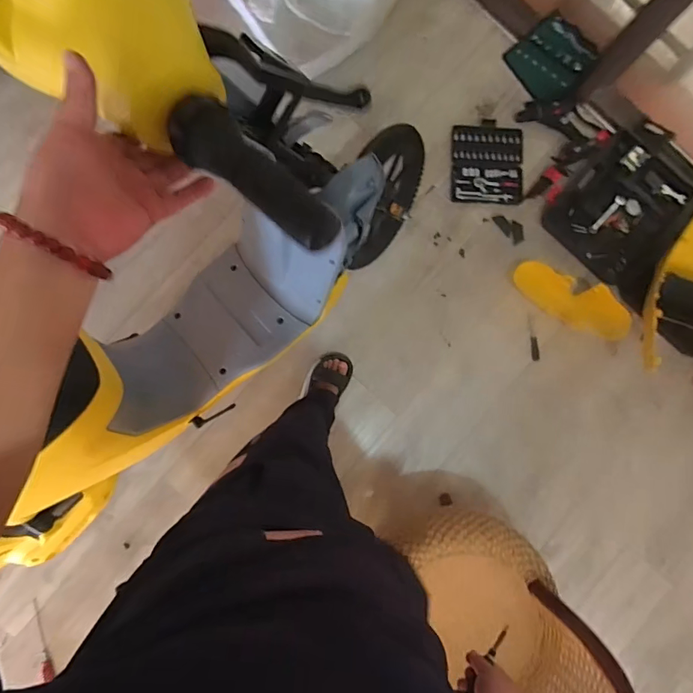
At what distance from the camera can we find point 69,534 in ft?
3.37

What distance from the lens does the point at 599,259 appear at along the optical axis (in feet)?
4.65

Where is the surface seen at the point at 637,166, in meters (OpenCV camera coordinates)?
(0.882, -0.545, 1.351)

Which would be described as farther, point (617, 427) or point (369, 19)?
point (617, 427)

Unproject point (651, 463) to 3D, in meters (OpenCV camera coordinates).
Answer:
(0.958, 0.367, 1.400)

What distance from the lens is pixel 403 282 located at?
1391 mm

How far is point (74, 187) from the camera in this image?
0.993ft

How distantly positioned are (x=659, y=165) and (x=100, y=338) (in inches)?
70.77

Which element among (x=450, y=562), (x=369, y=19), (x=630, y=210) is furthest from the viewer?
(x=630, y=210)

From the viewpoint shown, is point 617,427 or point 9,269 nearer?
point 9,269

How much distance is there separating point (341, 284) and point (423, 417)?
1.898 ft

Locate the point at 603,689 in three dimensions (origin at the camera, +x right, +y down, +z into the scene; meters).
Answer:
(0.507, 0.675, 0.878)

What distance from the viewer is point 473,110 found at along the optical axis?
137.9cm

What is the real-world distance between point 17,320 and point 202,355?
0.76 metres

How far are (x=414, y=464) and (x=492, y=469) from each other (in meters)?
0.27

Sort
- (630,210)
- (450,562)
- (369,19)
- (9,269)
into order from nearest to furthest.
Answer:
1. (9,269)
2. (450,562)
3. (369,19)
4. (630,210)

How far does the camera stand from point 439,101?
1.34 m

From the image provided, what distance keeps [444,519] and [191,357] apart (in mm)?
711

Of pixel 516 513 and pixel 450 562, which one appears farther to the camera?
pixel 516 513

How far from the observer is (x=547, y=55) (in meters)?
1.35

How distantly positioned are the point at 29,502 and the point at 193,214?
84.8cm

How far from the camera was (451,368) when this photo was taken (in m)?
1.40

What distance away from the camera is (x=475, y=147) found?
1.38 metres
